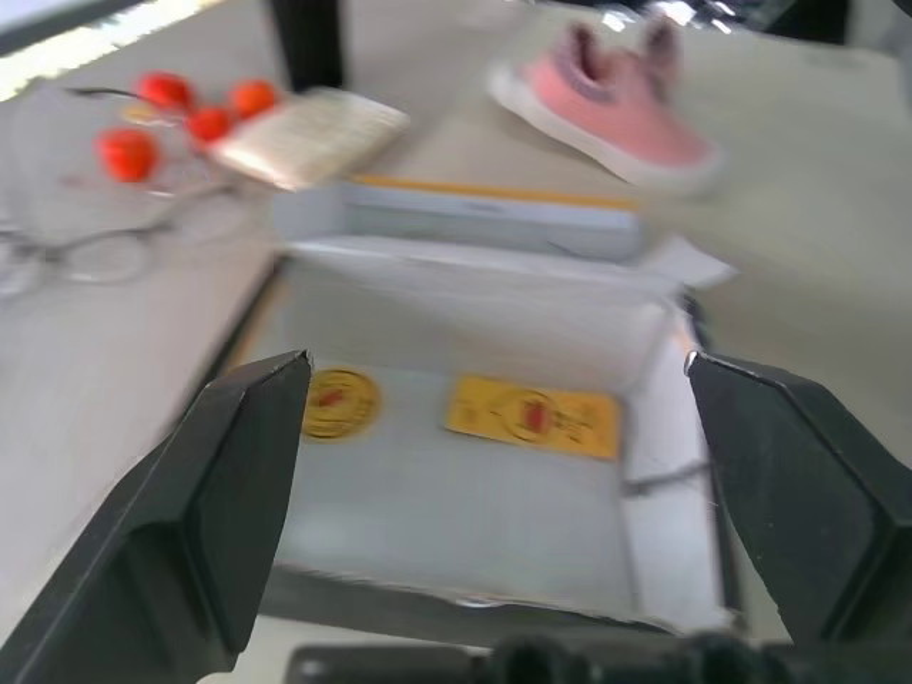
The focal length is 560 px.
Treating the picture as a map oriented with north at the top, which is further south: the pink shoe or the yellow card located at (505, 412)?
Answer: the yellow card
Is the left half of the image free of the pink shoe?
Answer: yes
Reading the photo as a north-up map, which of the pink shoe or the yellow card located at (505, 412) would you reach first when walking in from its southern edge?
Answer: the yellow card
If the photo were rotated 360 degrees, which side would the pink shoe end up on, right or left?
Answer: right
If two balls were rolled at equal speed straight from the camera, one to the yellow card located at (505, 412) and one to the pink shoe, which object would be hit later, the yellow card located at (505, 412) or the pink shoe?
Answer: the pink shoe
